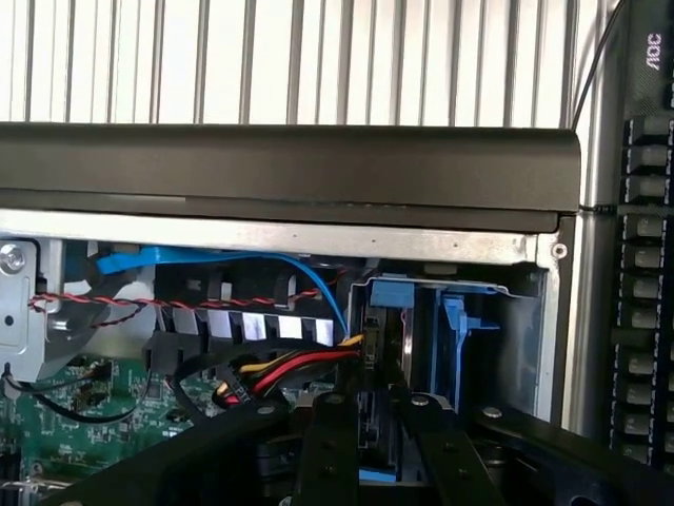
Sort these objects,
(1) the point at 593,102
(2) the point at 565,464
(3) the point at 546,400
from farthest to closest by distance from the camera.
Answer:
1. (1) the point at 593,102
2. (3) the point at 546,400
3. (2) the point at 565,464

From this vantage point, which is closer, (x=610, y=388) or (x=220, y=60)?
(x=610, y=388)

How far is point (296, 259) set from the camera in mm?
195

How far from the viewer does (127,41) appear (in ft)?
1.157

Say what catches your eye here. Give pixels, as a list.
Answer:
- disk (381,423)

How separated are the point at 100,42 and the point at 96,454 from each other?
349 mm

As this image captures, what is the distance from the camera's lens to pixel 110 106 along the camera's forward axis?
35.6 centimetres

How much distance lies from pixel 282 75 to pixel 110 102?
155 millimetres

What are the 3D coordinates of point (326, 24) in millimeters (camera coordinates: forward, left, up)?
(331, 8, 187)

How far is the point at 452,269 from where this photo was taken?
0.150 meters

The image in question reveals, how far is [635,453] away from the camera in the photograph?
0.849ft

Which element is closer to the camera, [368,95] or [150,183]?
[150,183]

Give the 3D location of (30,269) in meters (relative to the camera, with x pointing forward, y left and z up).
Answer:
(0.248, 0.185, -0.007)

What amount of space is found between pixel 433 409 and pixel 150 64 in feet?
1.211

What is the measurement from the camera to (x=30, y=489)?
33.9cm

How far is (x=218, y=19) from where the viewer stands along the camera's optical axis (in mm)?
343

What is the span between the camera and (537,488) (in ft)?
0.290

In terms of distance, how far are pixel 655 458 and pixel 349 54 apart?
0.353 metres
